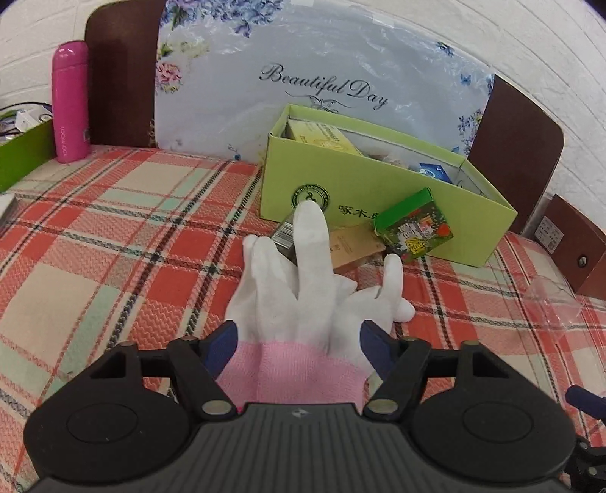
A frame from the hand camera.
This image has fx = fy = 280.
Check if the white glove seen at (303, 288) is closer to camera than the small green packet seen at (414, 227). yep
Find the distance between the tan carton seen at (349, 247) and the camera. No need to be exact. Roughly 22 cm from the viewpoint.
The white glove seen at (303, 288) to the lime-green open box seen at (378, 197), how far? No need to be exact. About 12 cm.
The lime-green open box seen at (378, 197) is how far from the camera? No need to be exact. Maybe 25 cm.
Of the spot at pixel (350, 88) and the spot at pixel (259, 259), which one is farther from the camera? the spot at pixel (350, 88)
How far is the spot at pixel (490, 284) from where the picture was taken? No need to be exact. Somewhere near 28 cm.
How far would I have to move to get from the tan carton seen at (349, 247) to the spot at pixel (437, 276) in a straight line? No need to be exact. Close to 12 cm.
